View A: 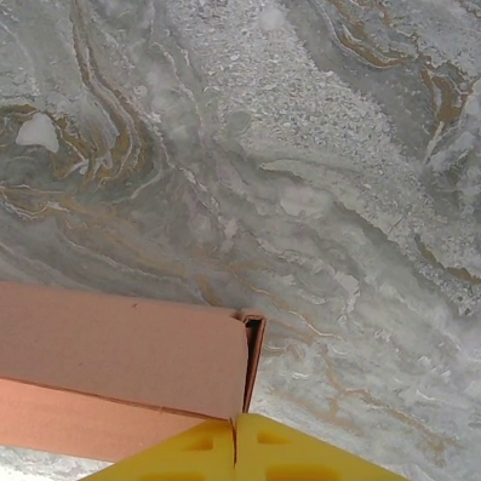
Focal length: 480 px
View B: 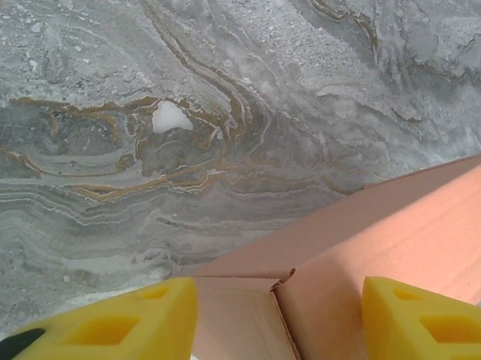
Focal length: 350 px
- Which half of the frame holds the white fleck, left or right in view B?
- Left
